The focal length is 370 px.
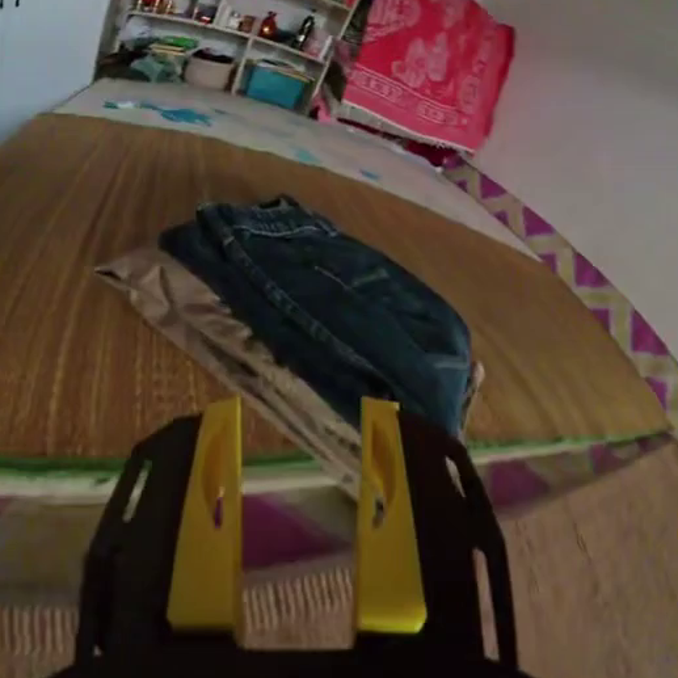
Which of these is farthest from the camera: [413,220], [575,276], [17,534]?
[575,276]

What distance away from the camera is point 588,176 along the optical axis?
144.7cm

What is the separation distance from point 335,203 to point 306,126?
0.943 meters

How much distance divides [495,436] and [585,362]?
24.75 inches

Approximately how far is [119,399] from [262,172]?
2.391 feet

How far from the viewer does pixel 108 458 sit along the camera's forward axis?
9.65 inches

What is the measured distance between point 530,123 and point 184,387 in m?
2.130

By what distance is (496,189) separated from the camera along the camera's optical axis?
1.845 m

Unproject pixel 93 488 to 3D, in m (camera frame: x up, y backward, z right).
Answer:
(-0.106, -0.228, -0.183)

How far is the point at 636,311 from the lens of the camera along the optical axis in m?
1.253

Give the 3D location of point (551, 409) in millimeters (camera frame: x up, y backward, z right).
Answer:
(-119, -645, 404)

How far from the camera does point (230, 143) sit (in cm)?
95.7

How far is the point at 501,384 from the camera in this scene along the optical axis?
0.617 m

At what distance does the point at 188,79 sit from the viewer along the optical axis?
161.1 centimetres

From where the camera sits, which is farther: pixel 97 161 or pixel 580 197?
pixel 580 197

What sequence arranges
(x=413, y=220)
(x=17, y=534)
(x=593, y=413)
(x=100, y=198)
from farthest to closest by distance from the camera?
1. (x=413, y=220)
2. (x=593, y=413)
3. (x=100, y=198)
4. (x=17, y=534)

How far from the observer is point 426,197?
4.540 feet

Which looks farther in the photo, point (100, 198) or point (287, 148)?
point (287, 148)

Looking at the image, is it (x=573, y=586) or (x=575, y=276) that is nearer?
(x=573, y=586)

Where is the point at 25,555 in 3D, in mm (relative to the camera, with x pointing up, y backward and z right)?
(-138, -169, -213)

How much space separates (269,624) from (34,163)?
2.666 ft

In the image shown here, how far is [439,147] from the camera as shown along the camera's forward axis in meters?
1.966

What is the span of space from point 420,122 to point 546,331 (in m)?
1.409
